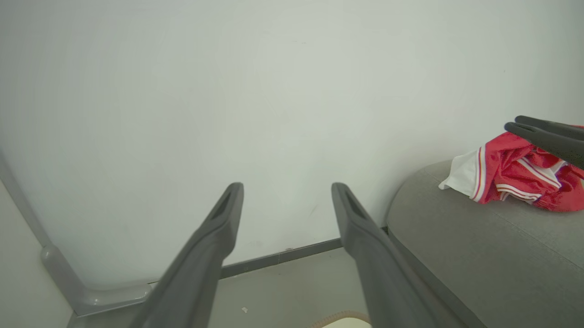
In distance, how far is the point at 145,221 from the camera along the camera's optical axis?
0.464 m

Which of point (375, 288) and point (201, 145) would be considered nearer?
point (375, 288)

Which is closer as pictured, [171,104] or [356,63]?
[171,104]

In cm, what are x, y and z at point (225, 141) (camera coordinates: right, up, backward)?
(-13.5, 3.3, -44.8)

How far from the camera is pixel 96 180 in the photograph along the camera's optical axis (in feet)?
1.285

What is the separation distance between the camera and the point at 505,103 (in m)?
0.705

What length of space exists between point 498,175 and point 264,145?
0.488 m

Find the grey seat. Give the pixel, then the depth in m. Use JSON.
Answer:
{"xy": [479, 255], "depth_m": 0.457}

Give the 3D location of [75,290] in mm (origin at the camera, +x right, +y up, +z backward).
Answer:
(-453, -276, -429)

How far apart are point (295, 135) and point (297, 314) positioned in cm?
43.8

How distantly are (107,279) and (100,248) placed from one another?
0.099 metres

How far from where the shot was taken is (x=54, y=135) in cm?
33.6

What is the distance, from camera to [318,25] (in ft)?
1.330

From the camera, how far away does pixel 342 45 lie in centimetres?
43.9

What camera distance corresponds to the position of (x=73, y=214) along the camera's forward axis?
0.402m

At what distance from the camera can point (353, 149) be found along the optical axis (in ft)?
1.889

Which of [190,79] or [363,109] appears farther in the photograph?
[363,109]

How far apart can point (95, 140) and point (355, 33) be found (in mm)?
512
